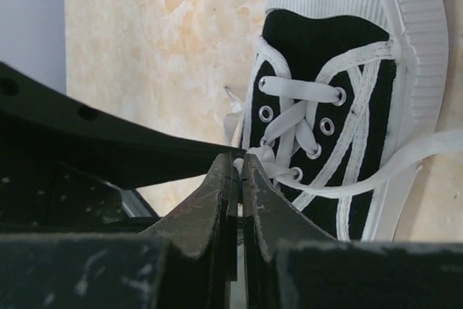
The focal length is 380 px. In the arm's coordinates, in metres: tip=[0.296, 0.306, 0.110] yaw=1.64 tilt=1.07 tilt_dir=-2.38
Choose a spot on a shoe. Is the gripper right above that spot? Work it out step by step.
Shoe: at (341, 108)
Going straight down, the gripper lands at: (320, 144)
Offset right in the image ≈ 0.010 m
Offset up in the image ≈ 0.018 m
Image right, in the arm's axes = (cos(yaw), sin(yaw)) = (cos(1.64), sin(1.64)) = (-0.069, 0.998)
Image up, in the arm's axes = (-sin(yaw), cos(yaw)) = (-0.998, -0.069)
Move = offset right × image right + offset up × image up = 0.010 × (-0.069, 0.998) + 0.018 × (-0.998, -0.069) = (-0.019, 0.009) m
Goal = tip + move = (0.296, 0.306) + (-0.019, 0.009) = (0.277, 0.315) m
Length of the move = √((-0.019)² + 0.009²) = 0.021 m
Lined up (within 0.02 m)? 0.021 ≥ 0.02, so no
